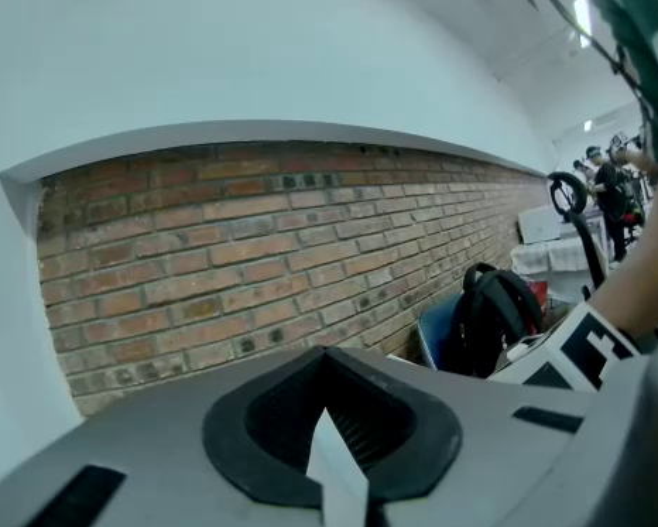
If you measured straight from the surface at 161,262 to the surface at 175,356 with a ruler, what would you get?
9.2 inches
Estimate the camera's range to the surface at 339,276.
25.4 inches
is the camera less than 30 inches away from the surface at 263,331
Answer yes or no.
yes
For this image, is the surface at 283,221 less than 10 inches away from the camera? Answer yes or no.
no
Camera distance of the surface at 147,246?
16.4 inches
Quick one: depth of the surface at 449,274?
35.5 inches
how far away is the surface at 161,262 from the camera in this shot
17.0 inches
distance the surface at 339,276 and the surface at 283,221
9.2 inches
